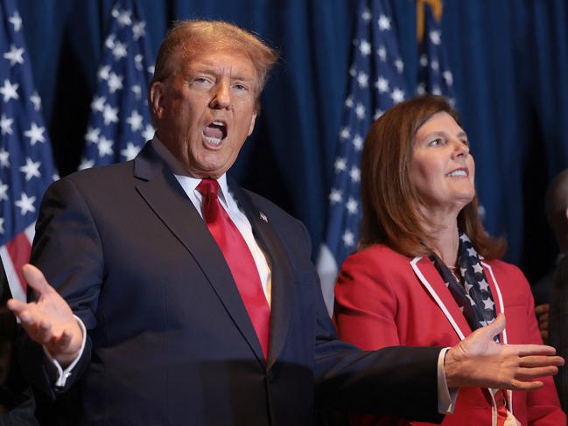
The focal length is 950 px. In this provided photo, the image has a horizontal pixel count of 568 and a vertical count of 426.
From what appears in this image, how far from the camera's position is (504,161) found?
5.21 metres

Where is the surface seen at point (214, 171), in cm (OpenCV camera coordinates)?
(-17, -10, 238)

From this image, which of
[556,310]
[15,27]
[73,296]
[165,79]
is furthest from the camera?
[15,27]

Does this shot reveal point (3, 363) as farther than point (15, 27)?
No

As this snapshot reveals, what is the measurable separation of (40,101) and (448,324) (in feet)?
7.36

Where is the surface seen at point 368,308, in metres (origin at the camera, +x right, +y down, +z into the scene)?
(0.23, 0.27, 2.65)

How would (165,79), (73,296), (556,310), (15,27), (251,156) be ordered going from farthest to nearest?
(251,156)
(15,27)
(556,310)
(165,79)
(73,296)

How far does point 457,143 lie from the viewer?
2979mm

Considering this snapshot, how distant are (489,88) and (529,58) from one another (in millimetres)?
310

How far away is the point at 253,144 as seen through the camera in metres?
4.68

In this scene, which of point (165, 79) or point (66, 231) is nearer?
point (66, 231)

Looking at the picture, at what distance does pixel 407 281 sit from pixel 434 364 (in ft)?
1.43

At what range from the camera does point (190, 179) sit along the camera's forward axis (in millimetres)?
2373

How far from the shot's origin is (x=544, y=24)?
5.33 meters

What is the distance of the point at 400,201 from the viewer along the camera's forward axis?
115 inches

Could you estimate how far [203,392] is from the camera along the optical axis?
6.82 ft

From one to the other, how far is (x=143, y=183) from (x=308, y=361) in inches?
23.1

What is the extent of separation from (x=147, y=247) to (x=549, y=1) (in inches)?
155

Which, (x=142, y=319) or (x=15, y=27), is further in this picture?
(x=15, y=27)

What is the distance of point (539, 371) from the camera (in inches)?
86.0

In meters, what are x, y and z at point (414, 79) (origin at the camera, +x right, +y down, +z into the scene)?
(0.69, -0.71, 5.06)

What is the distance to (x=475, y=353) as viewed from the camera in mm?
2238

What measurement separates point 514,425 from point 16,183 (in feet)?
7.23
